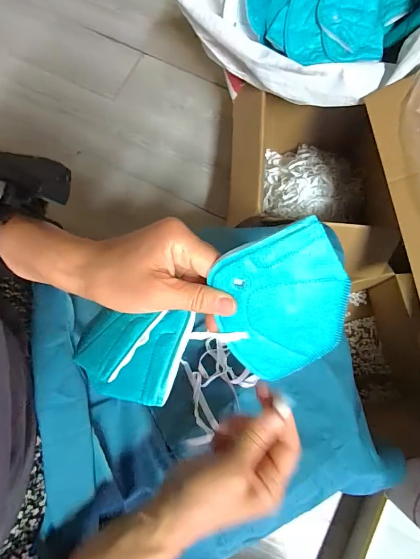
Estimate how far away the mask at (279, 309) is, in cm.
26.3
